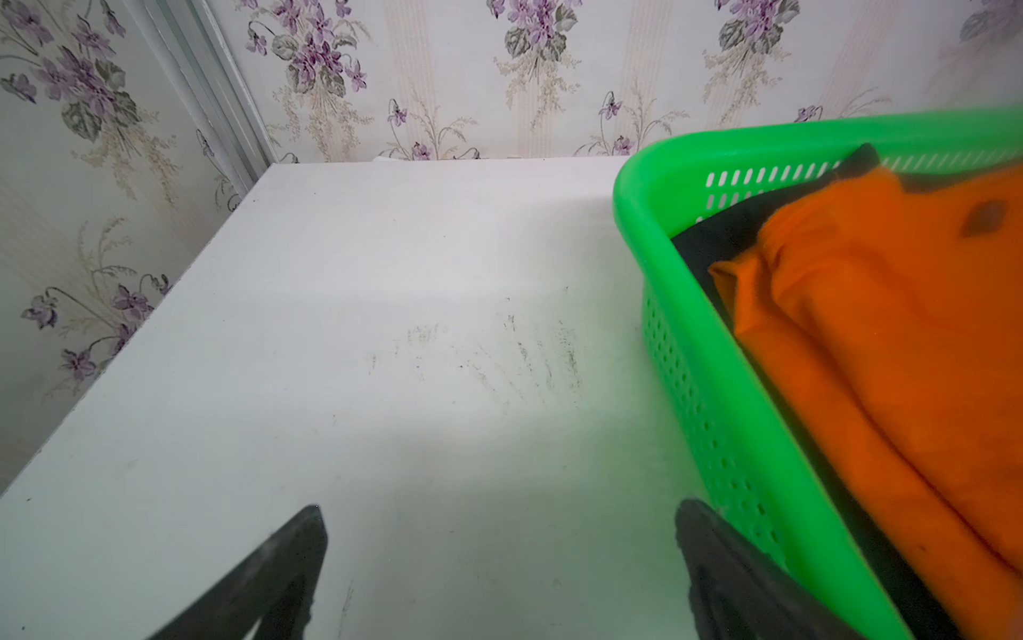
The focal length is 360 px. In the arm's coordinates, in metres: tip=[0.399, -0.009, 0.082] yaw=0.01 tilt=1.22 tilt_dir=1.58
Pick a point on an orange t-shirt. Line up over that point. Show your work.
Orange t-shirt: at (871, 296)
Going straight down, the gripper lands at: (505, 576)
Offset right in the image ≈ 0.147 m
Offset up in the image ≈ 0.075 m
Image right, in the arm's axes = (cos(yaw), sin(yaw)) = (cos(0.01), sin(0.01)) = (1.000, 0.010)
Image up, in the arm's axes = (-sin(yaw), cos(yaw)) = (-0.010, 1.000)
Move = offset right * image right + offset up * image up = 0.147 * (1.000, 0.010) + 0.075 * (-0.010, 1.000) = (0.146, 0.076) m
Goal = tip + move = (0.399, -0.009) + (0.146, 0.076) = (0.545, 0.067) m
Distance to move = sqrt(0.146^2 + 0.076^2) = 0.165 m
Lined up before moving (within 0.02 m)? 0.165 >= 0.02, so no
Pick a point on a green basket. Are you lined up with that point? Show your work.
Green basket: at (694, 174)
Going straight down, the gripper lands at: (505, 576)
Offset right in the image ≈ 0.097 m
Offset up in the image ≈ 0.147 m
Image right, in the arm's axes = (cos(yaw), sin(yaw)) = (cos(0.01), sin(0.01)) = (1.000, 0.010)
Image up, in the arm's axes = (-sin(yaw), cos(yaw)) = (-0.010, 1.000)
Move = offset right * image right + offset up * image up = 0.097 * (1.000, 0.010) + 0.147 * (-0.010, 1.000) = (0.096, 0.148) m
Goal = tip + move = (0.399, -0.009) + (0.096, 0.148) = (0.495, 0.139) m
Distance to move = sqrt(0.096^2 + 0.148^2) = 0.176 m
Lined up (within 0.02 m)? 0.176 >= 0.02, so no
